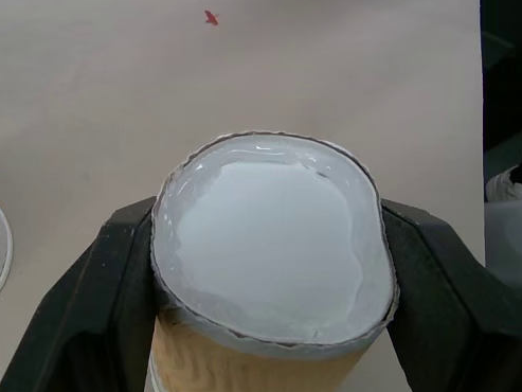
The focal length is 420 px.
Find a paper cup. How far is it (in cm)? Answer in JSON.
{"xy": [271, 256], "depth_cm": 8.0}
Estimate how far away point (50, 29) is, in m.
0.241
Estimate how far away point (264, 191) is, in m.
0.090
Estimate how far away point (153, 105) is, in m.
0.212
